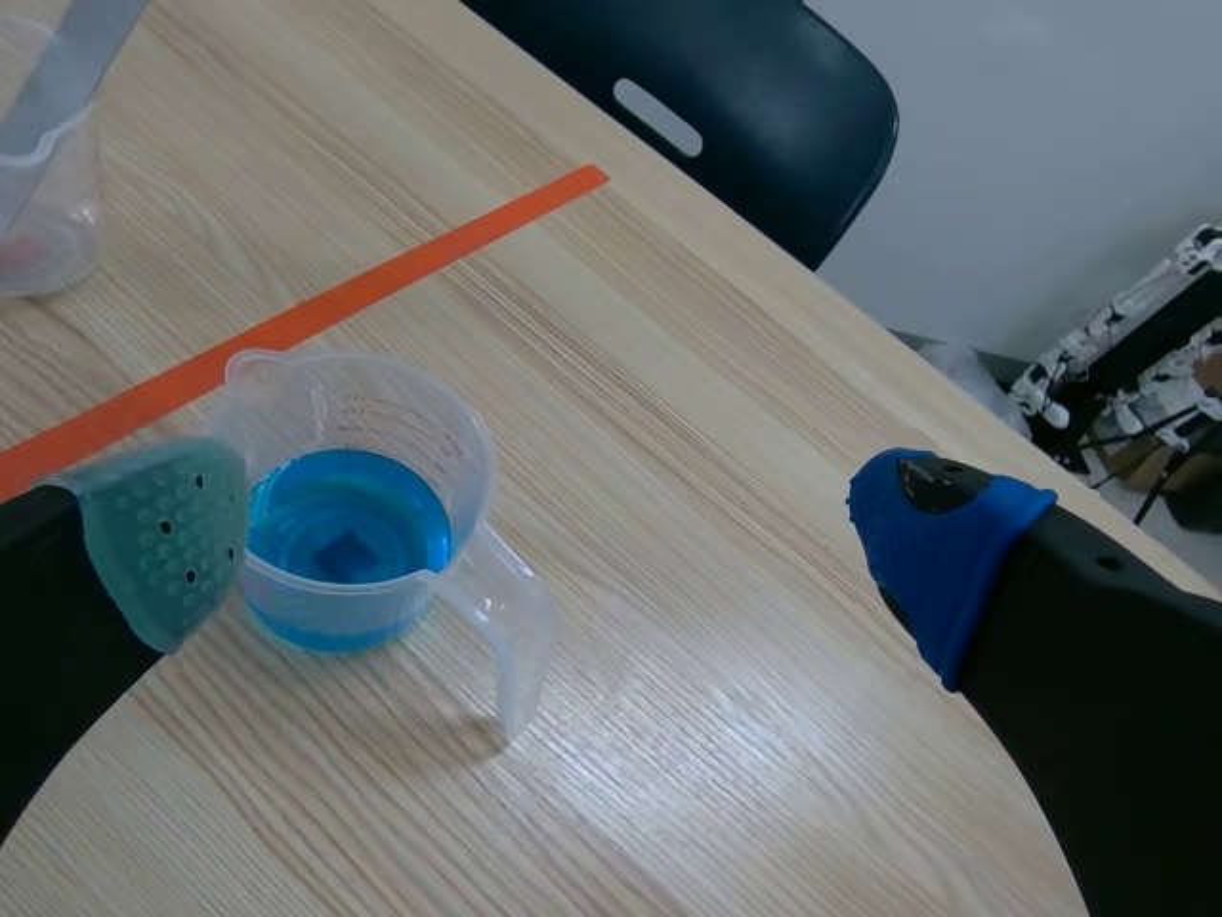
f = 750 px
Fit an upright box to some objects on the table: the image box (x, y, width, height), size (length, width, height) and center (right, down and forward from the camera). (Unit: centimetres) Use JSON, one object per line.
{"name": "clear plastic measuring cup", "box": [208, 352, 350, 385], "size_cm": [14.3, 8.9, 8.8], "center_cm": [-8.5, 4.0, 27.7]}

